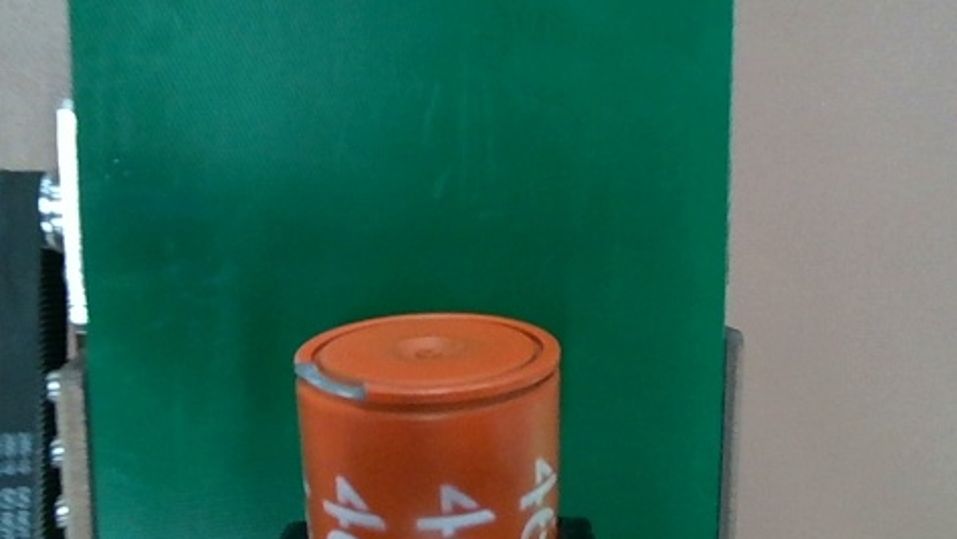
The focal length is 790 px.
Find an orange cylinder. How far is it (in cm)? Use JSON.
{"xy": [427, 410], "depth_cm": 11.8}
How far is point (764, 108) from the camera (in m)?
0.276
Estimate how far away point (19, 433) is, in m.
0.176
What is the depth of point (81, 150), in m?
0.159
